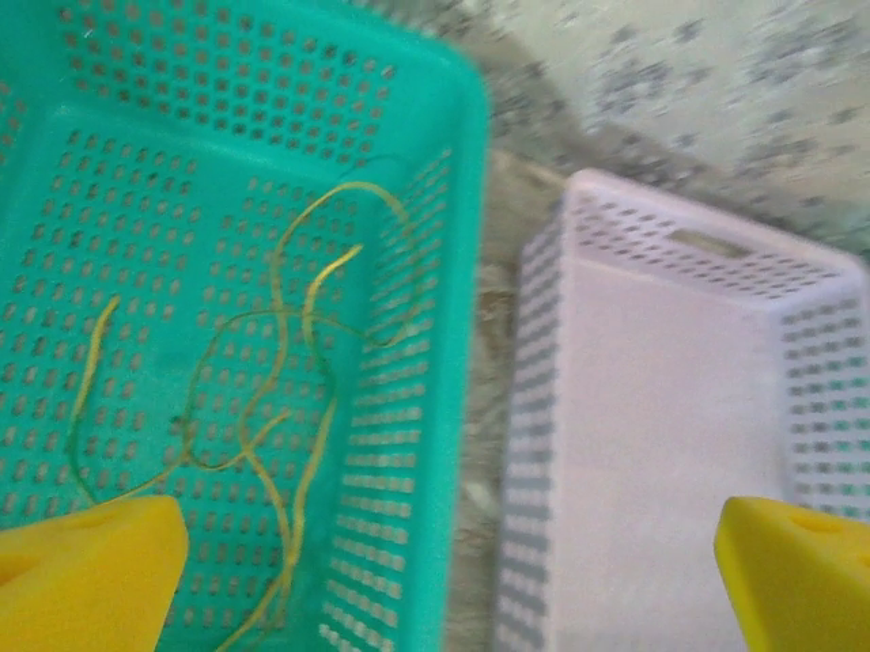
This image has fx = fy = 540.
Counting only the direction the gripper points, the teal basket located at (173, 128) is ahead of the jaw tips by 0.265m.
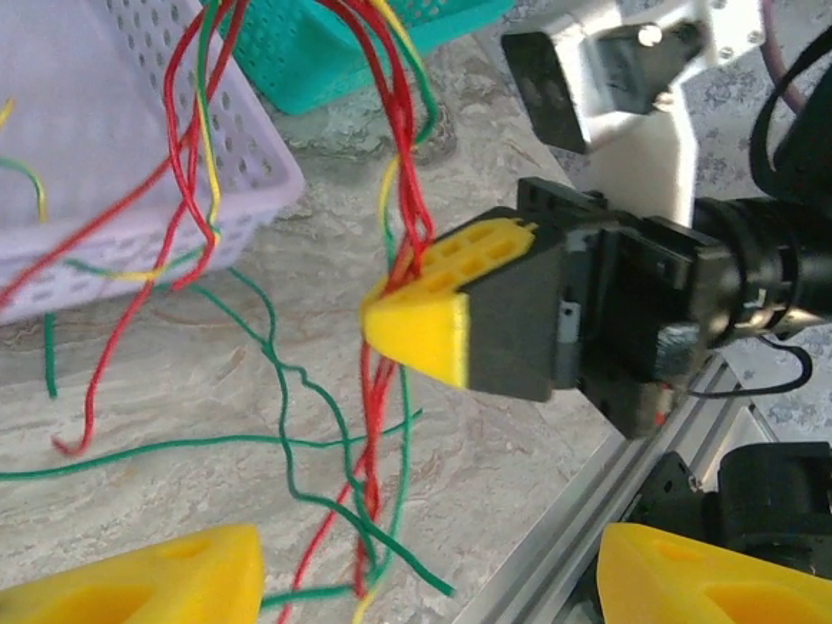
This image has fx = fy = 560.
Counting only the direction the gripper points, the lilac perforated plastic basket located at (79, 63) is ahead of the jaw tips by 0.301m.
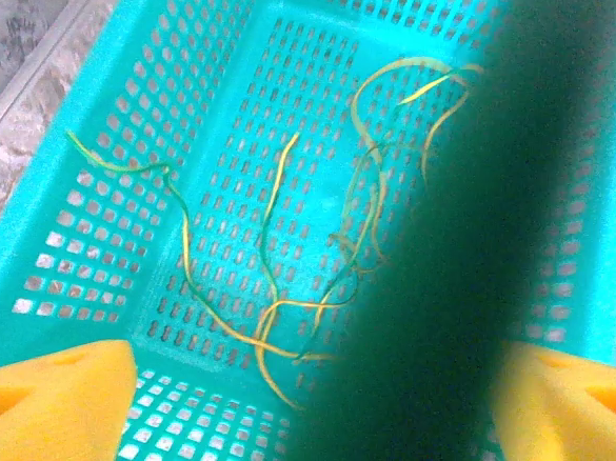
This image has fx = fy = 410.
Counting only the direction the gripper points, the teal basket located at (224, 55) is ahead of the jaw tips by 0.245m.
